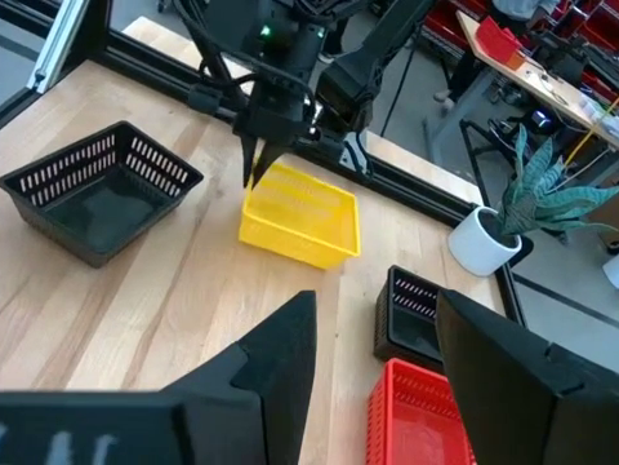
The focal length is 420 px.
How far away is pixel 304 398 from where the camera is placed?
0.287 feet

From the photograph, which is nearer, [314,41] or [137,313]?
[137,313]

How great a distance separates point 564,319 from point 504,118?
207.9 centimetres

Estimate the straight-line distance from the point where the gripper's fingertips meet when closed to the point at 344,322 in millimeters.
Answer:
402

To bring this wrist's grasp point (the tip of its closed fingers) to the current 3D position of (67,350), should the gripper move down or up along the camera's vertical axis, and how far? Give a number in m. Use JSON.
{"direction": "down", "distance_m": 0.078}

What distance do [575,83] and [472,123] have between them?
2.584ft

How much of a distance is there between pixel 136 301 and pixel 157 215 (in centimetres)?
8.7

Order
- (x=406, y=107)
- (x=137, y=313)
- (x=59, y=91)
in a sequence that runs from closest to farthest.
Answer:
1. (x=137, y=313)
2. (x=59, y=91)
3. (x=406, y=107)

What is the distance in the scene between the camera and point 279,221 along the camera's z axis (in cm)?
55.7

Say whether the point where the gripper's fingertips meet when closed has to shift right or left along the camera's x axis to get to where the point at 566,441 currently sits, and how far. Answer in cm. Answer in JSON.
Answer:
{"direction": "right", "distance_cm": 1.7}

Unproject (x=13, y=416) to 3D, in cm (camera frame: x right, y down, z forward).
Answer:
(-2.5, 1.5, 3.6)

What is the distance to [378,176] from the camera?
2.337 feet

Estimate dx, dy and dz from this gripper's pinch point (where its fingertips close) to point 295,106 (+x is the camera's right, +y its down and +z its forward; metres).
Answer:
(-0.030, -0.147, 0.318)

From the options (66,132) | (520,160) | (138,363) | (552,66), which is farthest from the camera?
(552,66)

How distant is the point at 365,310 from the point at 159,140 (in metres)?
0.349

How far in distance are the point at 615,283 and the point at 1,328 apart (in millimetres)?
3531

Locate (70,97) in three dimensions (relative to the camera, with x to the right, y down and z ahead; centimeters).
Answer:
(-30.1, -17.0, 54.3)

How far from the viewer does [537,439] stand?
0.197ft

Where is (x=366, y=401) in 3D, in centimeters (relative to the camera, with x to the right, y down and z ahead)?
(6.2, 18.0, 44.2)

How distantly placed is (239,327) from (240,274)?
0.220 feet

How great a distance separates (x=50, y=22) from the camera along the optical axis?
585 mm

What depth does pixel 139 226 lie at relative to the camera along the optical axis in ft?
1.360

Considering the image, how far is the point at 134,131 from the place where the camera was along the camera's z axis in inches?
18.76

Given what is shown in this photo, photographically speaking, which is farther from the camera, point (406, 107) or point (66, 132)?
point (406, 107)

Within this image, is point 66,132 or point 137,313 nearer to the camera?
point 137,313

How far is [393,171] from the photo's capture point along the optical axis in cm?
73.5

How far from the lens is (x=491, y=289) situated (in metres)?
0.673
